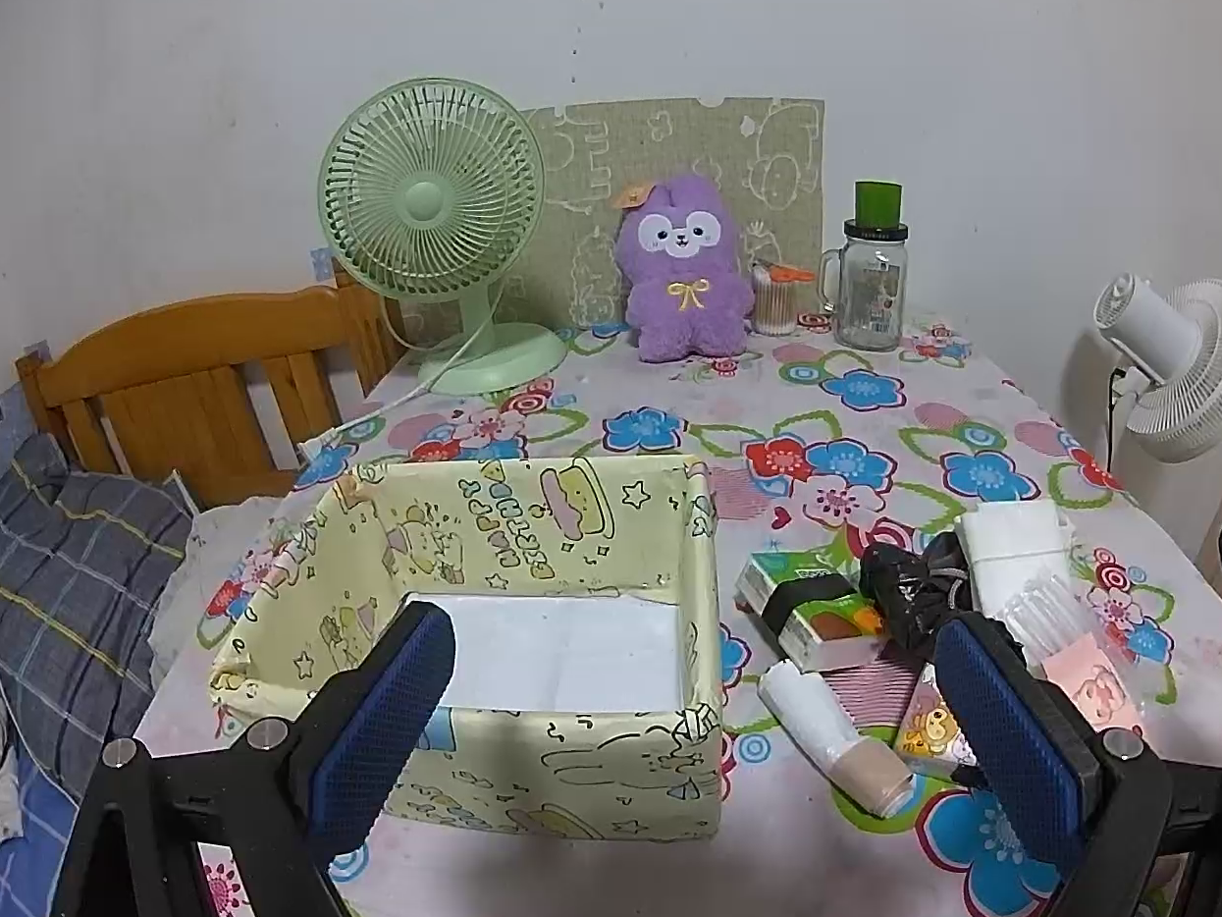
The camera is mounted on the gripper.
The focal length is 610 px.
To crop this photo so the purple plush toy is cut out but the green fan stays in, which side should be trimmed: right or left? -> Right.
From the viewpoint of someone looking back toward the camera, is the green tissue pack on their right or left? -> Left.
If someone pokes the right side of the green fan from the camera's perspective, does it slide farther or closer with respect to the pink packet near <1093, 680>? -> Farther.
If you widened the canvas to add room next to the white roll on the side away from the pink packet near <1093, 680>, which edge would you extend, right or left? -> Left.
Which image half, right or left, should the arm drop a lid in so it is on the other side from the part of the black plastic bag near <922, 582>? -> Left.
